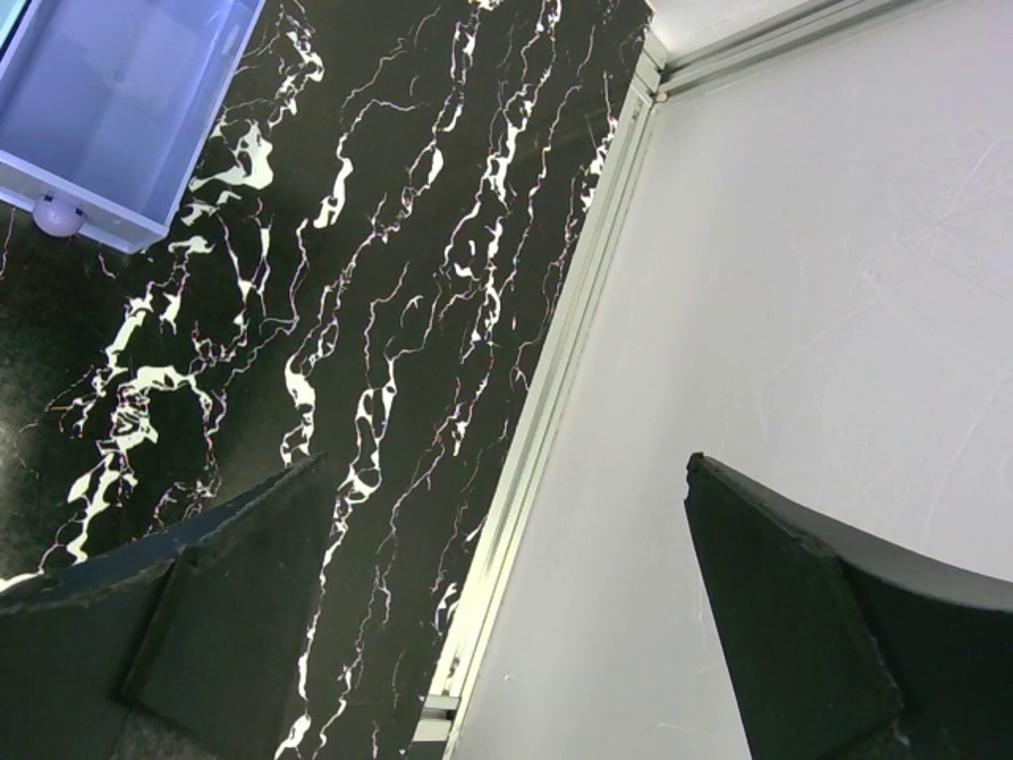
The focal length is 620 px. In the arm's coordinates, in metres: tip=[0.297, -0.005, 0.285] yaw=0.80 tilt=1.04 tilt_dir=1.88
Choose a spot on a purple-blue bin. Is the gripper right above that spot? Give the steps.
Purple-blue bin: at (111, 97)
Where the gripper would land: (216, 419)
Gap right in the picture: about -0.053 m
Gap up in the picture: about 0.170 m
Picture right, in the arm's axes = (cos(yaw), sin(yaw)) = (cos(0.80), sin(0.80)) = (0.697, 0.717)
Picture up, in the arm's axes = (-sin(yaw), cos(yaw)) = (-0.717, 0.697)
Move = gap right * picture right + gap up * picture up = -0.053 * (0.697, 0.717) + 0.170 * (-0.717, 0.697) = (-0.159, 0.080) m
New position = tip + move = (0.297, -0.005) + (-0.159, 0.080) = (0.138, 0.075) m
Distance to move = sqrt((-0.159)^2 + 0.080^2) = 0.178 m
Lined up (within 0.02 m)? 0.178 >= 0.02, so no
